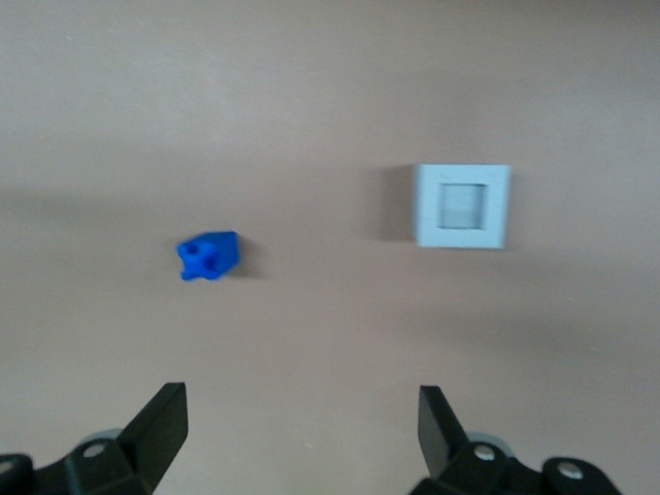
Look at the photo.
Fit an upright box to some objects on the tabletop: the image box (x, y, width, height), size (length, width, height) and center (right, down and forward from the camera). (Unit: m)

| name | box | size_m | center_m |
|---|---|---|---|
| blue plastic block | [177, 231, 62, 51] | [0.051, 0.050, 0.086] | [-0.150, 0.006, 0.506] |

